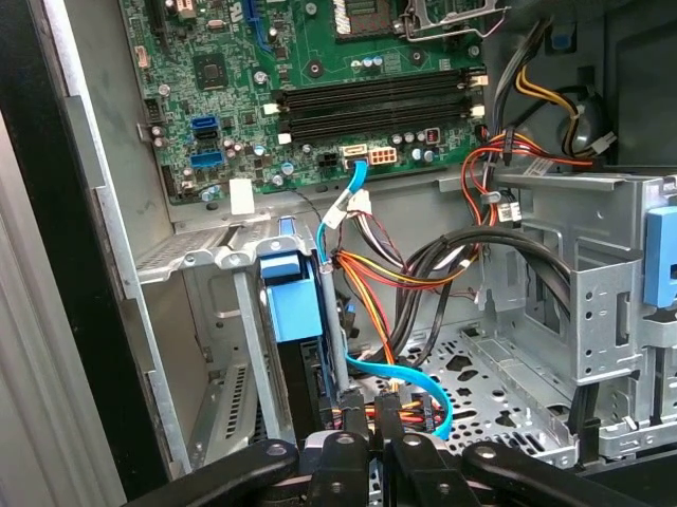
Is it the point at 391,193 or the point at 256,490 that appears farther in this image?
the point at 391,193

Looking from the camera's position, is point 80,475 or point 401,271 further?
point 80,475

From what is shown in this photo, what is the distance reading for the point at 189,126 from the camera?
296 millimetres

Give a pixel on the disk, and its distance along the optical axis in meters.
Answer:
(290, 307), 0.188 meters

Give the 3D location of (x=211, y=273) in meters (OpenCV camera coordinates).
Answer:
(-0.103, 0.011, 0.336)

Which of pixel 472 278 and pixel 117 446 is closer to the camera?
pixel 117 446

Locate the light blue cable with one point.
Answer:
(423, 386)

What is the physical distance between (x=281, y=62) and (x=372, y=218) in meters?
0.132

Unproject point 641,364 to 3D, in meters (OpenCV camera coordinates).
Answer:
(0.158, 0.055, 0.216)

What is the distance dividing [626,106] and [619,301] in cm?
20.2

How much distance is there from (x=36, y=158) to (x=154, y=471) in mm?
133

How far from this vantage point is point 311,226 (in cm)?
33.2

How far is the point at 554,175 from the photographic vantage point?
253 mm

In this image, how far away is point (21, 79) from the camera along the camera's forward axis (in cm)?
14.0

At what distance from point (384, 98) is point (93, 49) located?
18.5cm

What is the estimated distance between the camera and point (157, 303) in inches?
10.09

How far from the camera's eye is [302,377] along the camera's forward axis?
20.0 centimetres

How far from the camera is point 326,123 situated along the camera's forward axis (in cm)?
30.2

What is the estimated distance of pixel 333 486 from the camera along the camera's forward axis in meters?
0.089
